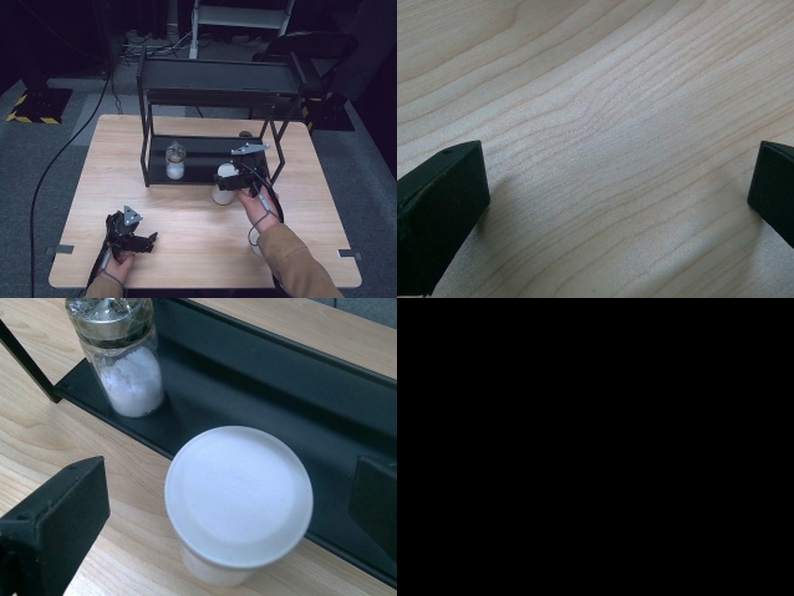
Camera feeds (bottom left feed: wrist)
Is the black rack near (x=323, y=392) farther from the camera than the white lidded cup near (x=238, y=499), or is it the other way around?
the black rack
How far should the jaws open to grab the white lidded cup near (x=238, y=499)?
60 millimeters
